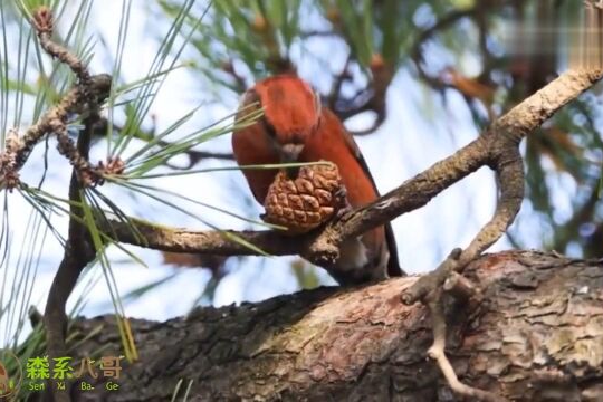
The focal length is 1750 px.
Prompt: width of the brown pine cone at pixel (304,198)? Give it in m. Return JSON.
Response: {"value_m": 0.033}

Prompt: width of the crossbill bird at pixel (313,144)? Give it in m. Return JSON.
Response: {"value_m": 0.062}

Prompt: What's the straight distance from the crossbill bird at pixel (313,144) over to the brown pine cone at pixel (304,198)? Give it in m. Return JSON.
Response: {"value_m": 0.111}

